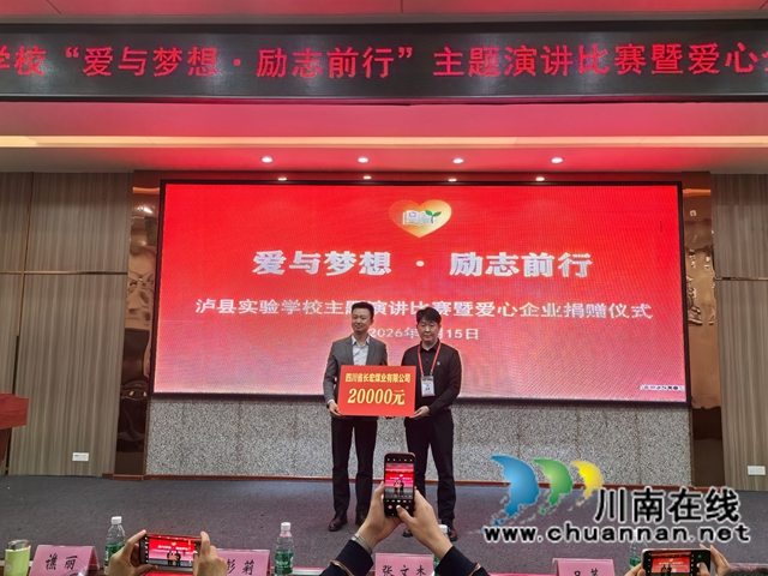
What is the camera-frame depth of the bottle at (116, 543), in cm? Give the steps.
Edges: (113, 516), (106, 570)
True size across the view ≈ 19.1 cm
Size in the image = sqrt((113 - 106)^2 + (570 - 516)^2) = 54 px
Focal length ≈ 600 px
Distance = focal length * true size / size in the image = 600 * 19.1 / 54 = 212.2 cm
